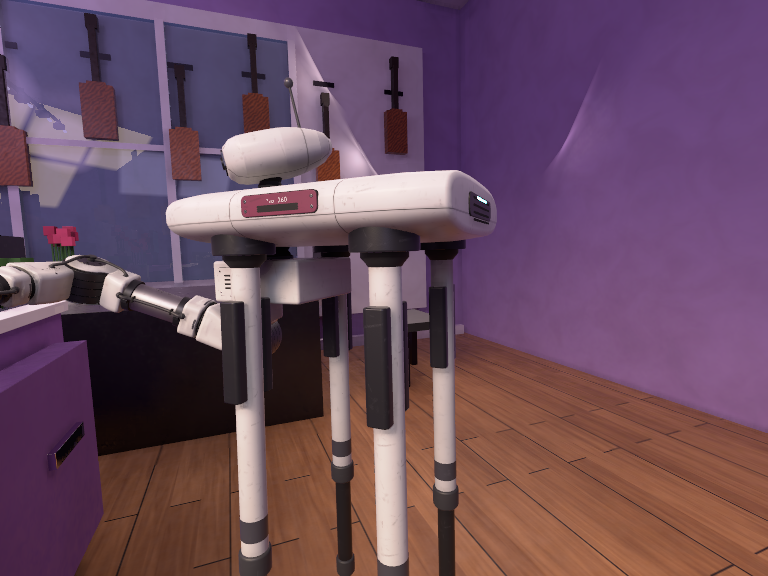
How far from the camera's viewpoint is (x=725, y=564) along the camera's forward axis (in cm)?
143.9

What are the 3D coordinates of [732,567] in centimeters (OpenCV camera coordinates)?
(124.4, 99.8, 142.5)

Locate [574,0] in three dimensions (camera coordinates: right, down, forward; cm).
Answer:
(167.0, -252.1, 350.2)

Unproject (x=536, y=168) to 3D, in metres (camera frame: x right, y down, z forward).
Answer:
(1.545, -1.210, 4.045)

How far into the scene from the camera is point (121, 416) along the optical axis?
2.366 meters

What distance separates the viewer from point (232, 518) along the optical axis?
1.761 meters

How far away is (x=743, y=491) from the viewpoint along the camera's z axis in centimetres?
185.4

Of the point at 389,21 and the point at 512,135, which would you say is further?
the point at 389,21

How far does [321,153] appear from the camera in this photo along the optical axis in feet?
2.616

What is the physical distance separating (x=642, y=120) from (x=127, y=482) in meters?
4.084

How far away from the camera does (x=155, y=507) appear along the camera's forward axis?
1.852 metres

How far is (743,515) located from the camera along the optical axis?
169.3 centimetres

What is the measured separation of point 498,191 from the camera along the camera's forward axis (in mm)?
4628

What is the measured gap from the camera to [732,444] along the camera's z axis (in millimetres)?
2284

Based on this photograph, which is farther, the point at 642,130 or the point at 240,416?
the point at 642,130

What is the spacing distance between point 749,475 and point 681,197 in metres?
1.770

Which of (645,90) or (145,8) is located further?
(145,8)

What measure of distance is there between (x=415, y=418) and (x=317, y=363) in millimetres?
775

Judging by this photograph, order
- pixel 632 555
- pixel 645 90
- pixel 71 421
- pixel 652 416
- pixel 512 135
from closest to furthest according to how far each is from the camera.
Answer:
pixel 71 421
pixel 632 555
pixel 652 416
pixel 645 90
pixel 512 135

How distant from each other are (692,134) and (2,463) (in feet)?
12.266

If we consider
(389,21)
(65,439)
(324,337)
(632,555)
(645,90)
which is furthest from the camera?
(389,21)

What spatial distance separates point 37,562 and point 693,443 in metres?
2.985

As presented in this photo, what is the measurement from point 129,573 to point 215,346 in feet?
4.125
